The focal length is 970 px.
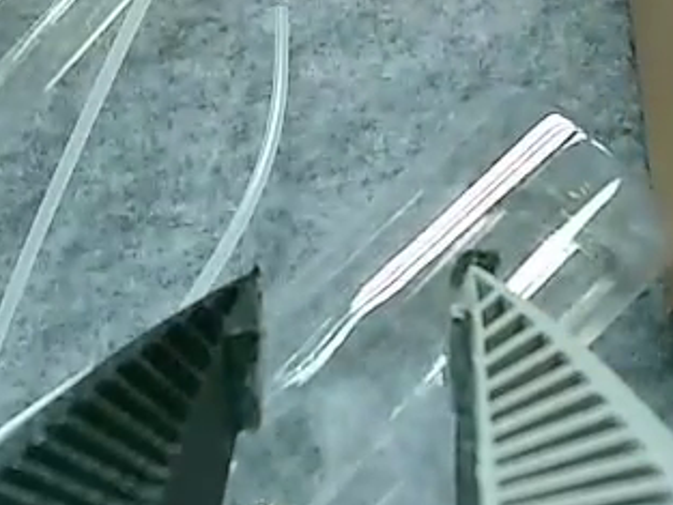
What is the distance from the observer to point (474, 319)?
0.124m

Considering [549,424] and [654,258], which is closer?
[549,424]

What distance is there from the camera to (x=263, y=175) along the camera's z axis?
195mm

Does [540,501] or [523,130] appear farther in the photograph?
[523,130]

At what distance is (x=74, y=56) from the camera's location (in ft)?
0.678

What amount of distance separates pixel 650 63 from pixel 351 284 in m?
0.069

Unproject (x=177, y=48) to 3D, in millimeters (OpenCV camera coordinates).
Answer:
(-34, -44, 204)

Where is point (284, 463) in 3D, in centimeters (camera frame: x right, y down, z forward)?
(-1.0, 3.8, 18.2)

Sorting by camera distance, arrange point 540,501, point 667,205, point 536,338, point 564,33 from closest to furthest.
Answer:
1. point 540,501
2. point 536,338
3. point 667,205
4. point 564,33

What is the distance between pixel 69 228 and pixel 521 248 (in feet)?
0.298

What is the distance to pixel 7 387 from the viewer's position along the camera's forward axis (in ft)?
0.629

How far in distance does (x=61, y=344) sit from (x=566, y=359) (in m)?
0.113

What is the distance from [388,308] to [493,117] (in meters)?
0.044

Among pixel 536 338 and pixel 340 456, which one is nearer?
pixel 536 338

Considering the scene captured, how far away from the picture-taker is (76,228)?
0.198m

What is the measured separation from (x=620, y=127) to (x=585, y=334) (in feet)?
0.133

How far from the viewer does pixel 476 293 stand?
5.13 inches

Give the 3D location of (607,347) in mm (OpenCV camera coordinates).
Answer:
(49, 17, 181)

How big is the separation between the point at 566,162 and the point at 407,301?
4.1 centimetres

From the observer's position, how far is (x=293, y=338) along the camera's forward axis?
187 mm

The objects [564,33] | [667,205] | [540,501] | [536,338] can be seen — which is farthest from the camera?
[564,33]

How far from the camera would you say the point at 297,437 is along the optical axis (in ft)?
0.600

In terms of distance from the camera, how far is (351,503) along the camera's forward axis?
0.589 feet
